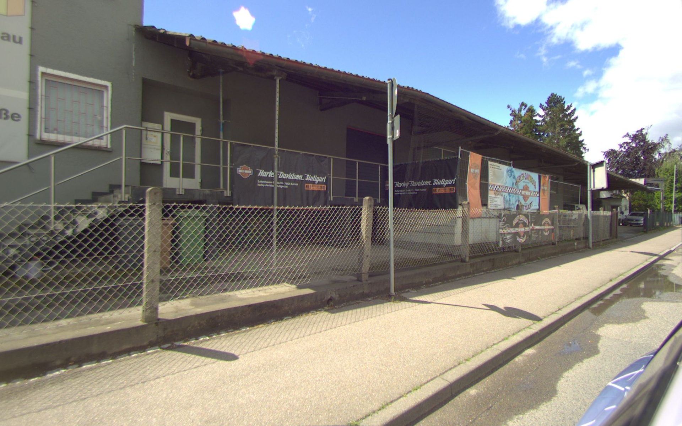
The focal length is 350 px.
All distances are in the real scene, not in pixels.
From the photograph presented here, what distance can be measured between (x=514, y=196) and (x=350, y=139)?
5.90 m

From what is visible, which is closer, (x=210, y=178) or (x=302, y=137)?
(x=210, y=178)

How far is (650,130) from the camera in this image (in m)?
64.7

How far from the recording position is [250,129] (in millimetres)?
9885

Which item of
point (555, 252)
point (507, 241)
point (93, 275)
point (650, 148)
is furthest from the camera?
point (650, 148)

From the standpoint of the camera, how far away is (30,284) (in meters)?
5.18

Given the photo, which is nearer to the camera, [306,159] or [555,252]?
[306,159]

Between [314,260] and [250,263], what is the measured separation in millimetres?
1395

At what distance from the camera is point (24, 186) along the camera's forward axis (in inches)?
265

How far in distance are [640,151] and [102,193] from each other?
85687 mm

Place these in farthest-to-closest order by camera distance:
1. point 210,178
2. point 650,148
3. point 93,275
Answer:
point 650,148, point 210,178, point 93,275

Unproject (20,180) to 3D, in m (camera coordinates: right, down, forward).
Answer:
(-6.00, -0.52, 6.70)

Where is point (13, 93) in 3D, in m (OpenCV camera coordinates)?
(-6.06, -2.09, 6.62)

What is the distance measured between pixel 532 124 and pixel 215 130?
2668 inches

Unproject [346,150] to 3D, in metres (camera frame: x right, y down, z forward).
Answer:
(0.36, -2.04, 12.73)

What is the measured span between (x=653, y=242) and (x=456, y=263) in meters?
16.8

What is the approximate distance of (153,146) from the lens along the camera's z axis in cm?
857

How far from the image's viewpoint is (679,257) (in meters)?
12.3

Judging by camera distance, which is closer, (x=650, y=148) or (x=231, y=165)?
(x=231, y=165)

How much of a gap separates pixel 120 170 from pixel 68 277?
2.91m

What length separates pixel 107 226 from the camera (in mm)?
3144

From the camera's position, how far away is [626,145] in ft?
216

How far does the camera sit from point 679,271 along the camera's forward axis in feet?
30.2
